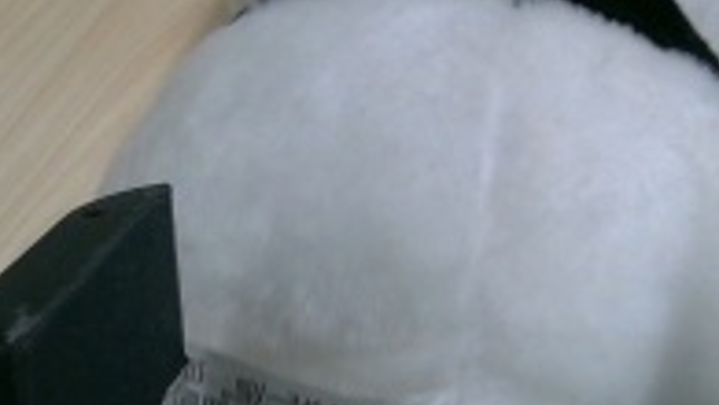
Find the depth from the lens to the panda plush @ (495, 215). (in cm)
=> 11.3 cm
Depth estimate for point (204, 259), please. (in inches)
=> 4.0 in
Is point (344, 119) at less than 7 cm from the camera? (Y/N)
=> N
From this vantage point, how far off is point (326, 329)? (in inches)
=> 3.8 in
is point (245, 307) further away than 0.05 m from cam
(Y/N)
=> Y
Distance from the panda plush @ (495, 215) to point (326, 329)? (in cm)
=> 3.2 cm
